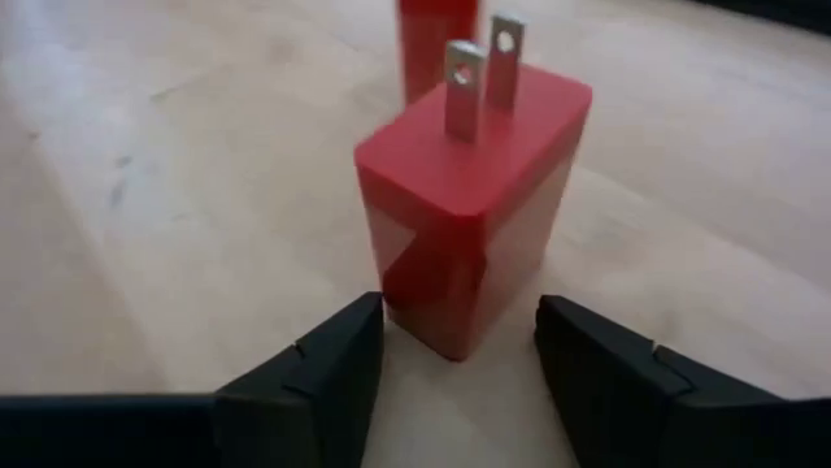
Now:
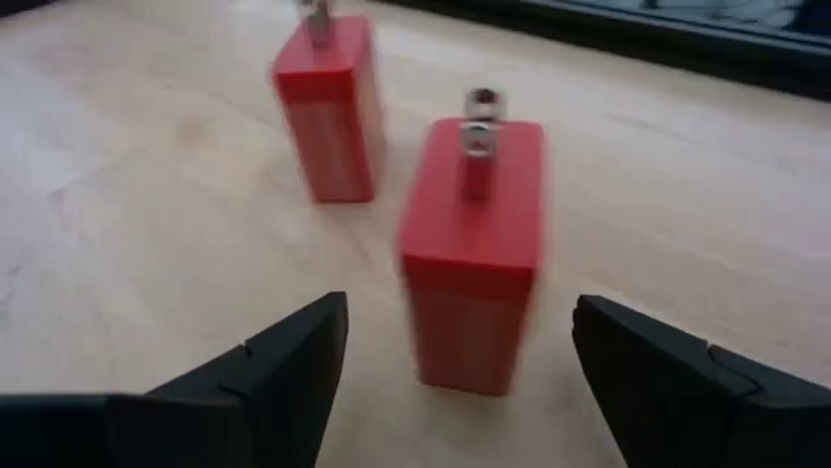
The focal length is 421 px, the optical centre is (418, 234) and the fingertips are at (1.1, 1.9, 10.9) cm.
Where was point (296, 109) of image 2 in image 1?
[411, 20]
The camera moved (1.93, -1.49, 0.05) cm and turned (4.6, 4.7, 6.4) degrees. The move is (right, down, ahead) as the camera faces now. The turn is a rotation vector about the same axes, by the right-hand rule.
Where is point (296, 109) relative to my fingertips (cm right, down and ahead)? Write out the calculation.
Same point in image 1: (411, 20)
Lens distortion: small
With the camera's turn undone = (411, 20) rotated by (-4.6, -4.7, -6.4) degrees = (356, 64)
Parallax in x = 356 - 296 = 60 px
Pixels from centre = 356 - 418 = -62 px
Depth = (focal length * move right - pixels from centre * move ahead) / parallax = (421 * 1.93 - (-62) * 0.05) / 60 = (812.53 - (-3.1)) / 60 = 815.63 / 60 = 13.6 cm
Right of the camera = (x - centre x) * depth / focal length = (296 - 418) * 13.6 / 421 = -3.9 cm
Down from the camera = (y - centre y) * depth / focal length = (109 - 234) * 13.6 / 421 = -4.0 cm
Offset = (right, down, depth) - fingertips = (-3.9, -4.0, 13.6) - (1.1, 1.9, 10.9) = (-5.0, -5.9, 2.7) cm
Would closing now pinch that exact spot? no
